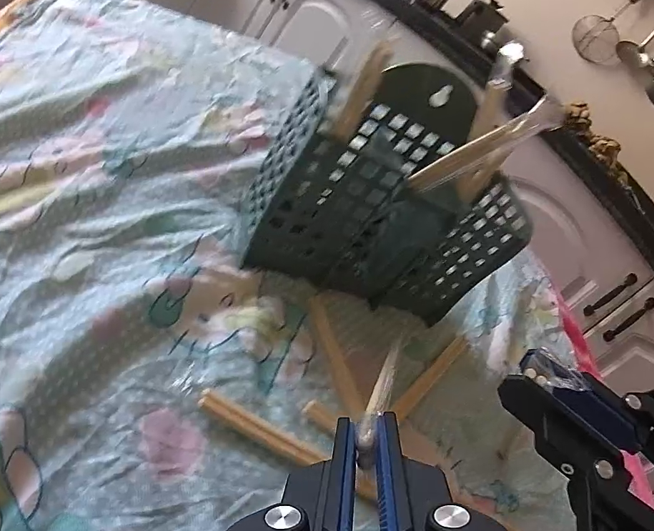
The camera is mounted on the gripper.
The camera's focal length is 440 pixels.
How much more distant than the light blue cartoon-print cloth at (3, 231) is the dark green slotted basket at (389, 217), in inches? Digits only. 3.0
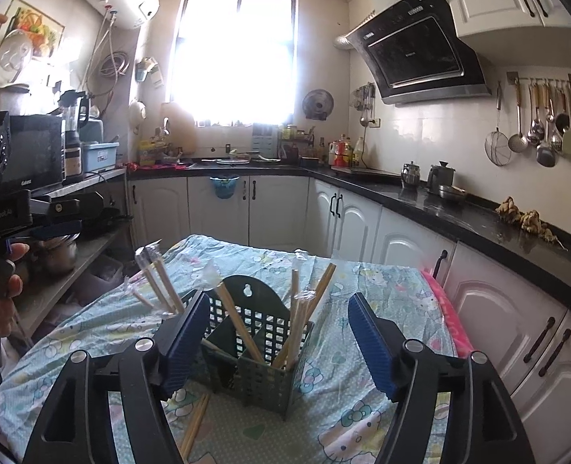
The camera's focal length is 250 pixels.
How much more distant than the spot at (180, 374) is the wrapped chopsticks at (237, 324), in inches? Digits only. 6.6
